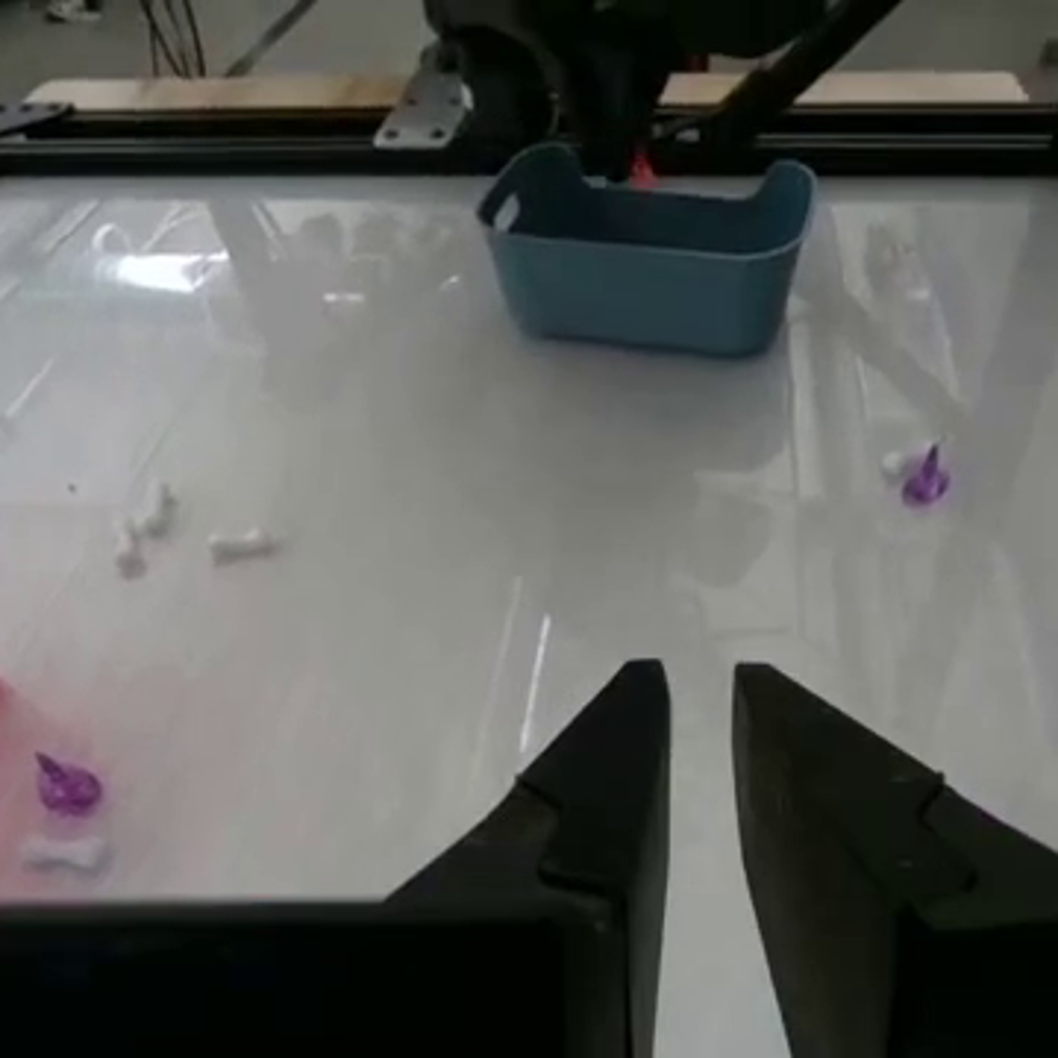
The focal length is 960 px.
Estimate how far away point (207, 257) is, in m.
0.544
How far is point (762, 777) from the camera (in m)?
0.091
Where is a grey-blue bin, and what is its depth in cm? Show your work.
Pixel: (636, 265)
Endpoints: (489, 239), (794, 262)
Size in the image = √((794 - 489)² + (262 - 239)²) = 306 px
True size ≈ 13.7 cm
Distance = focal length × true size / size in the image = 960 × 13.7 / 306 = 43.0 cm
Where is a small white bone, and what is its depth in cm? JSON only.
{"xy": [48, 853], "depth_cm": 28.7}
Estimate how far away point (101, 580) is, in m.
0.369
